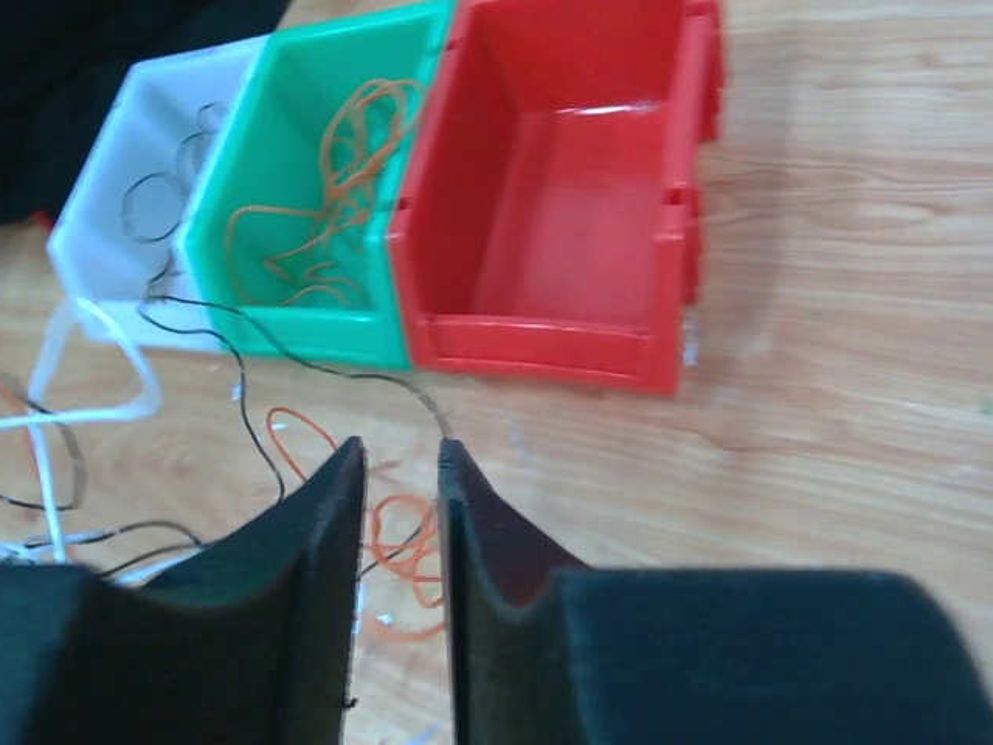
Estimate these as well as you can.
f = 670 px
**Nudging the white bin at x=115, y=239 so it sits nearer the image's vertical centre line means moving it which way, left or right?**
Right

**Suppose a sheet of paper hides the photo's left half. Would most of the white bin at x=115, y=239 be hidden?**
Yes

